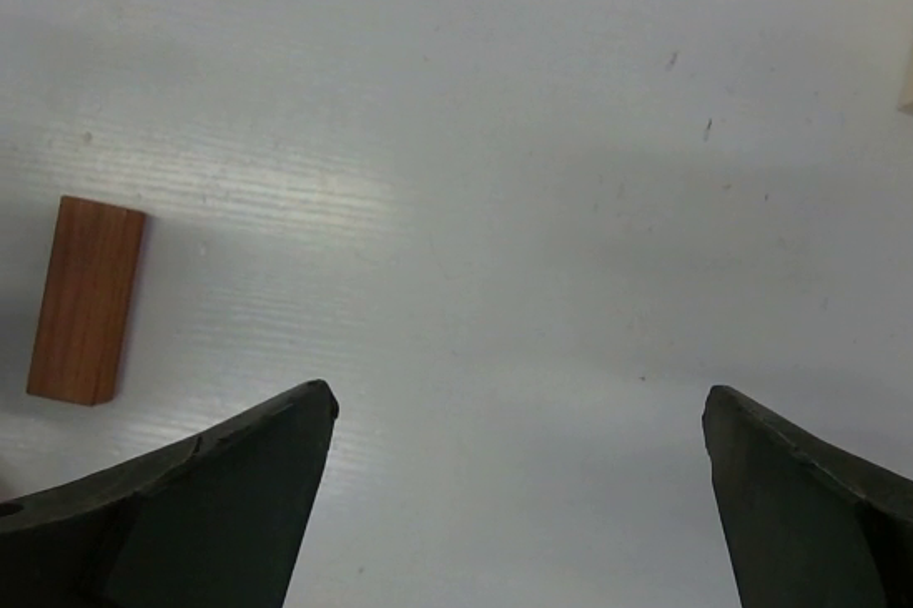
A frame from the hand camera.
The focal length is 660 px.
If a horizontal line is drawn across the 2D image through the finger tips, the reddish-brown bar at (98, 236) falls above it.
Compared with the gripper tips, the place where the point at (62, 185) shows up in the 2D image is higher.
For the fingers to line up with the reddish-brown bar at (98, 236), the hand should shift 18.7cm to the left.
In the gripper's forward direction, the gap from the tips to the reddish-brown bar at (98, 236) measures 12.6cm.
